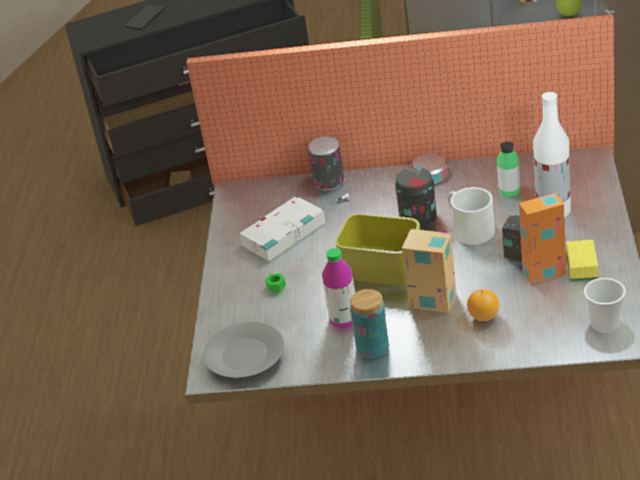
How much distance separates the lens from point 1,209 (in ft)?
15.56

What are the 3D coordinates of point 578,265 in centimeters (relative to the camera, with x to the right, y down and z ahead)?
(54.1, 5.3, 289.4)

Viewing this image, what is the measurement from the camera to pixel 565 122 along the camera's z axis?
326.7cm

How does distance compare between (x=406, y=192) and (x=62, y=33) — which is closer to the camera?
(x=406, y=192)

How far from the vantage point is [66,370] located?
403.3cm

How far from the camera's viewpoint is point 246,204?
129.61 inches

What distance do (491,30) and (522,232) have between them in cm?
52.3

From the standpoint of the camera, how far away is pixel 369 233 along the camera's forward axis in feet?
10.09

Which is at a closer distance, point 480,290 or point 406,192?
point 480,290

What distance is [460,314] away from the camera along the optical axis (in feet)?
9.44

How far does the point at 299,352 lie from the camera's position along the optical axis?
285.0 centimetres

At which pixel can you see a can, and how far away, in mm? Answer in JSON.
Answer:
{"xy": [326, 163], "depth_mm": 3242}

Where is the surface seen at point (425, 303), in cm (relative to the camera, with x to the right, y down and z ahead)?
(22.1, 13.3, 289.2)

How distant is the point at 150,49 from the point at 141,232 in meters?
0.59

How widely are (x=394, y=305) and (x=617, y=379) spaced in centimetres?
103.6

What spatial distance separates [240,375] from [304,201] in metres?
0.56

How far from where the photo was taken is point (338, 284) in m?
2.82

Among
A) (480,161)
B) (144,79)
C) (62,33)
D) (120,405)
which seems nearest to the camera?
(480,161)
